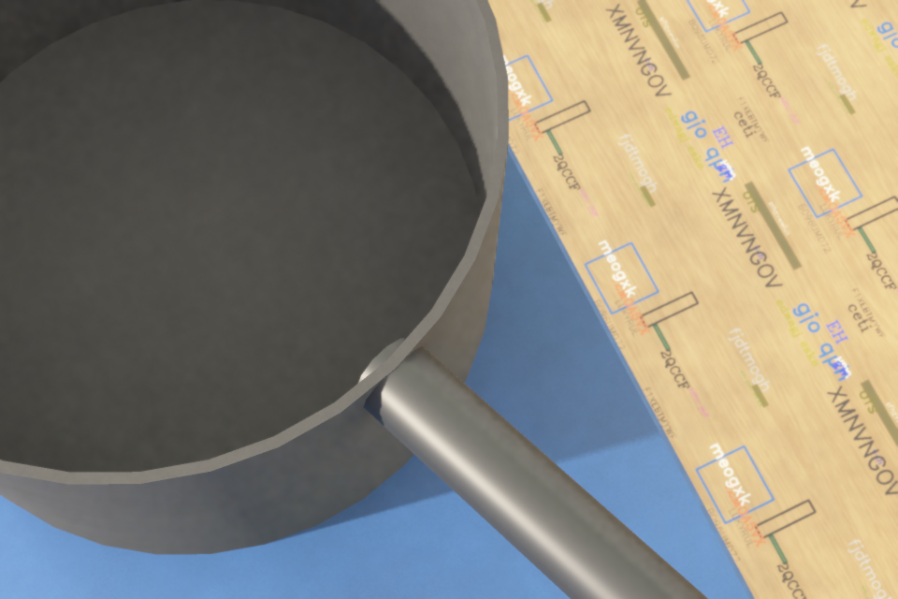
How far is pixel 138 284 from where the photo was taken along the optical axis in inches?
21.14

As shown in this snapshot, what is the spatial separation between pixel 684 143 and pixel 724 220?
0.222 ft

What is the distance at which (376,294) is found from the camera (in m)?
0.535

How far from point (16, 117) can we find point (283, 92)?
0.090 m

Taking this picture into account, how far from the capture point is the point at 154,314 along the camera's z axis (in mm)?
534

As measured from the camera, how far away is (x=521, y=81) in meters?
1.267

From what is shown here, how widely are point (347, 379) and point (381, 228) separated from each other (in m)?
0.052

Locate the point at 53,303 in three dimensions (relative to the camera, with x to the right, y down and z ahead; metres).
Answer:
(-0.128, 0.001, 0.535)

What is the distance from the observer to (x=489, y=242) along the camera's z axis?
0.444 meters

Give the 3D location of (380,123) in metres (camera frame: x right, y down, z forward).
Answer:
(-0.023, -0.059, 0.554)

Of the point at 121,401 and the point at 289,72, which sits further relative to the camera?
the point at 289,72

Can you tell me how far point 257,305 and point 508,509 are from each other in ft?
0.548

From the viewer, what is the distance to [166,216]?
1.786ft

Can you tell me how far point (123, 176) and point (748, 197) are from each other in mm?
762

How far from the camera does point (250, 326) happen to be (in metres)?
0.532

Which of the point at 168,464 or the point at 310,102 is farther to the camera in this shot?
the point at 310,102

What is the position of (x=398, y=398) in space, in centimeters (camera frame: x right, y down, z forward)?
(-1.2, 2.4, 40.9)

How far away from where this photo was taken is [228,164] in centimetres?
55.0

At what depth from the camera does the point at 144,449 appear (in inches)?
20.45

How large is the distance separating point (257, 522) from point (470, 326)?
0.084 metres
